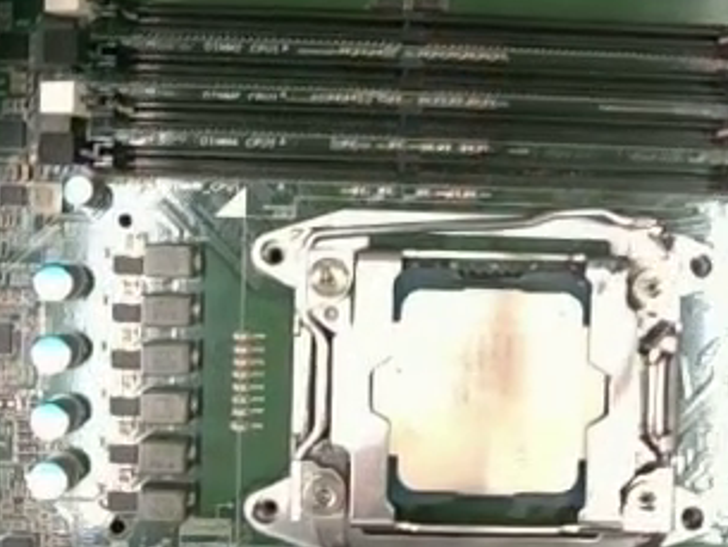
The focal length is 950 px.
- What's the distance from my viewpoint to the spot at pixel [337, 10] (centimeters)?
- Around 20.6 centimeters.
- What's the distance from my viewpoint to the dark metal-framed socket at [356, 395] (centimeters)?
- Around 20.4 centimeters.
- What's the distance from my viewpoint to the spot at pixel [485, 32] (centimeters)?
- Around 20.7 centimeters.
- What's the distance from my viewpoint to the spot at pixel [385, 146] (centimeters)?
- Around 21.0 centimeters.
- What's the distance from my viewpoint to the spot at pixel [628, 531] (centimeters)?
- Around 20.6 centimeters.
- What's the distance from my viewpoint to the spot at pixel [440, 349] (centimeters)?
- Around 20.2 centimeters.
